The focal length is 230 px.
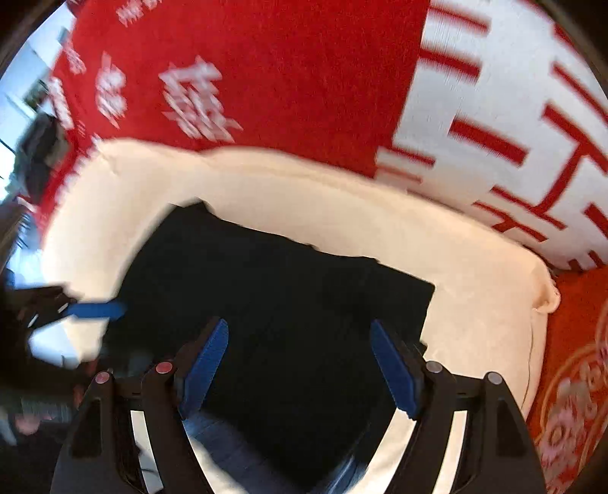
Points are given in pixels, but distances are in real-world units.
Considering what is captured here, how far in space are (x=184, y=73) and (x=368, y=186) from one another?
9.74 inches

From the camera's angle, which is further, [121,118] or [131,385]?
[121,118]

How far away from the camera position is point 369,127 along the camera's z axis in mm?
161

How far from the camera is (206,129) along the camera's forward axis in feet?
0.820

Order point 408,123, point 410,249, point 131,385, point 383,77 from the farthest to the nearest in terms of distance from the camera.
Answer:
1. point 410,249
2. point 408,123
3. point 383,77
4. point 131,385

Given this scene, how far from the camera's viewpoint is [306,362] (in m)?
0.169

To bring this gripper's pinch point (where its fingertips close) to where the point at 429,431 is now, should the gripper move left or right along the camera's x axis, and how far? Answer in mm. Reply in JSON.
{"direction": "right", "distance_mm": 36}

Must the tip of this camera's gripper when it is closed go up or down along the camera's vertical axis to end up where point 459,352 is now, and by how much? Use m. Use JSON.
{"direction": "down", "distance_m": 0.044}

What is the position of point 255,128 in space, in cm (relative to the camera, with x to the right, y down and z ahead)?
(-4.4, -13.8, 21.8)

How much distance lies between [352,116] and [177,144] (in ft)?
0.934

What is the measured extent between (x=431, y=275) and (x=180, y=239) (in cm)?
24.6

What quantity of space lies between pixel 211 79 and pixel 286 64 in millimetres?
94

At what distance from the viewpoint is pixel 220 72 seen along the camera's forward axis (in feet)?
0.552

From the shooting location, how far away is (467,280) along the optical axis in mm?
173

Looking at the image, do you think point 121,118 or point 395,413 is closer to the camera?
point 395,413

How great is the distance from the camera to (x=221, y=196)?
260mm

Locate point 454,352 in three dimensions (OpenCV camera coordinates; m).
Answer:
(0.135, 0.080, 0.158)

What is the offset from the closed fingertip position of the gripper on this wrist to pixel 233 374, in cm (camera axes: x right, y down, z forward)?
(-5.3, 5.6, 3.9)

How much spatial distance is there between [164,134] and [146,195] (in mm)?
106

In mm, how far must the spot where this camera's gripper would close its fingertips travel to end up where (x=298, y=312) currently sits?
57

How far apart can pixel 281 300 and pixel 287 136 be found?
157 mm

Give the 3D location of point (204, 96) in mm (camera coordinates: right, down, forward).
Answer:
(-106, -185, 204)

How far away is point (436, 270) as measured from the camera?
183mm

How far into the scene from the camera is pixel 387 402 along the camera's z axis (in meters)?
0.150

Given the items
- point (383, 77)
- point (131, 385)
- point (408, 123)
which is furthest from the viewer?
point (408, 123)

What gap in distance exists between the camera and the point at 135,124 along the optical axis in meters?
0.303

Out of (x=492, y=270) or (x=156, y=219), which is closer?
(x=492, y=270)
